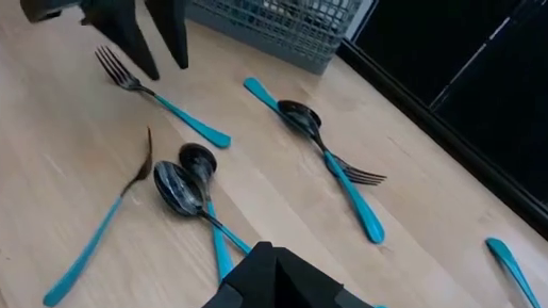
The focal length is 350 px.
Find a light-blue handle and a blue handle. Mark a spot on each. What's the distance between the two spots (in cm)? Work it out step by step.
Light-blue handle: at (496, 244), depth ≈ 36.5 cm
Blue handle: at (368, 219), depth ≈ 33.9 cm
Offset across the image ≈ 15.0 cm
Depth offset = 36.5 - 33.9 = 2.6 cm
Distance = √(offset across the image² + depth offset²) = √(15.0² + 2.6²) = 15.2 cm
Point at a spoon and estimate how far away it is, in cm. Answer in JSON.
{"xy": [195, 158], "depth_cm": 32.3}
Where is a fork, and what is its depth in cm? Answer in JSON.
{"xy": [119, 74], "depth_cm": 37.6}
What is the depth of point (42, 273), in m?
0.244
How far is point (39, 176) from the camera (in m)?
0.286
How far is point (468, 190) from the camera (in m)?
0.412
